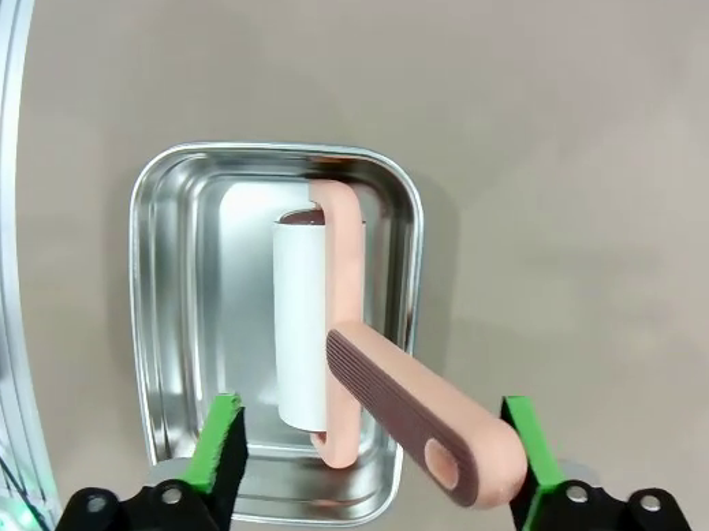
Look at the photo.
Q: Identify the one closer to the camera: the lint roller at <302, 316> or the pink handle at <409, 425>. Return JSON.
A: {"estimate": "pink handle"}
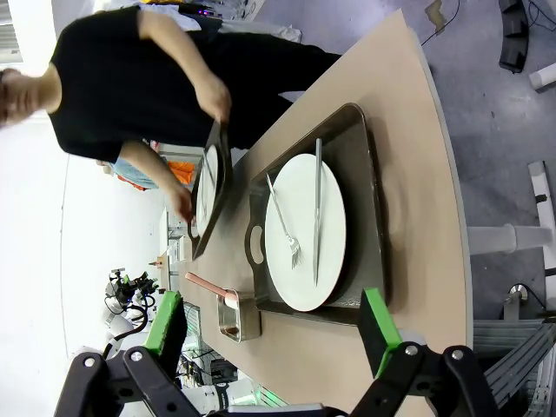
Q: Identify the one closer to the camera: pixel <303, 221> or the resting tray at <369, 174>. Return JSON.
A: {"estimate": "resting tray at <369, 174>"}
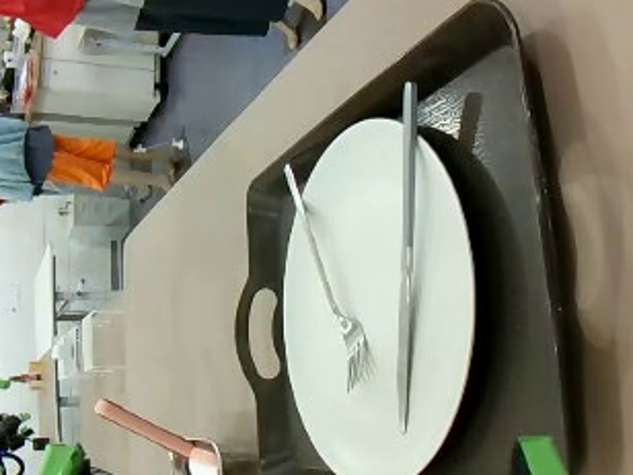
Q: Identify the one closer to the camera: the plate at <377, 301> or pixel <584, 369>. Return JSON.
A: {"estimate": "pixel <584, 369>"}
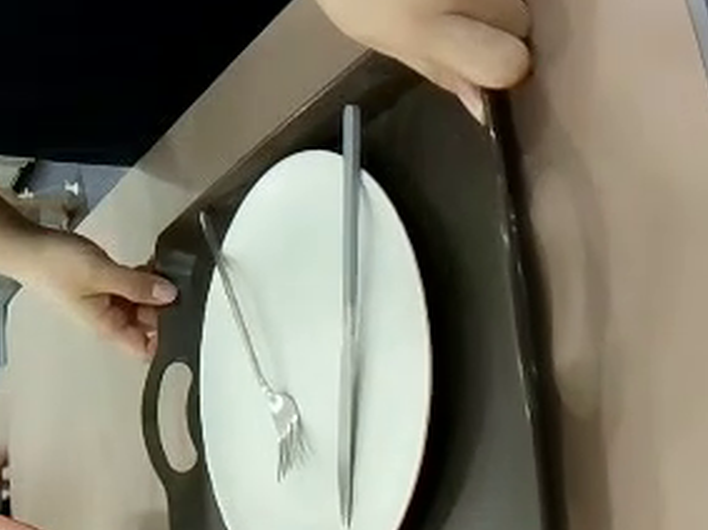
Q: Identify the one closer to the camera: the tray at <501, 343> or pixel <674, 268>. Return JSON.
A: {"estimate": "pixel <674, 268>"}
